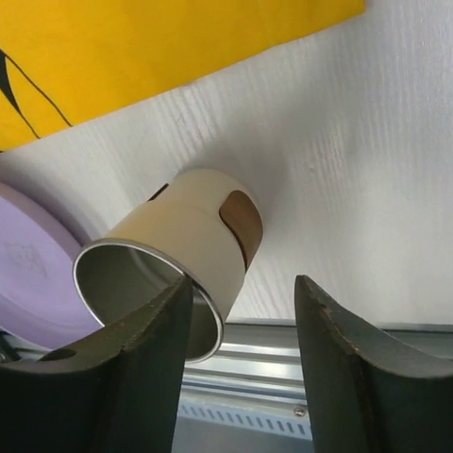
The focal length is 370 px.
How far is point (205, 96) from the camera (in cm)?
19.0
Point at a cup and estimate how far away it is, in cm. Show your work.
Location: (196, 230)
Endpoints: (114, 227), (241, 283)
Apparent size = sqrt((241 - 114)**2 + (283 - 227)**2) = 139 px
Physical size ~ 6.4 cm
Distance = focal length * physical size / apparent size = 370 * 6.4 / 139 = 17.0 cm
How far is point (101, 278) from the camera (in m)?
0.183
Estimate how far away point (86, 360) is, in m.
0.068
